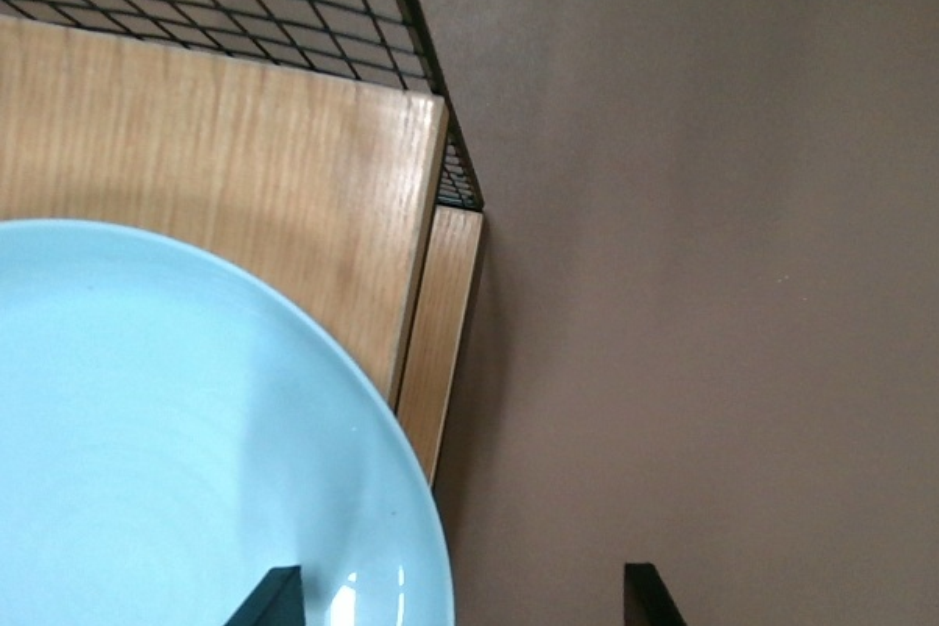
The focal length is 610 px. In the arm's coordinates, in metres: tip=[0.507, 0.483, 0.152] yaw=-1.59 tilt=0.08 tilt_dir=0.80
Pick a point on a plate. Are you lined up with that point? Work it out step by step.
Plate: at (195, 442)
Going straight down, the gripper lands at: (463, 579)
Gap right in the image ~ -0.068 m
Gap up in the image ~ 0.041 m
Image right, in the arm's axes = (cos(yaw), sin(yaw)) = (cos(-1.59), sin(-1.59)) = (-0.019, -1.000)
Image up, in the arm's axes = (-sin(yaw), cos(yaw)) = (1.000, -0.019)
Move = gap right * image right + gap up * image up = -0.068 * (-0.019, -1.000) + 0.041 * (1.000, -0.019) = (0.042, 0.067) m
Goal = tip + move = (0.507, 0.483) + (0.042, 0.067) = (0.549, 0.550) m
Distance to move = sqrt(0.042**2 + 0.067**2) = 0.079 m
Lined up (within 0.02 m)? 0.079 >= 0.02, so no
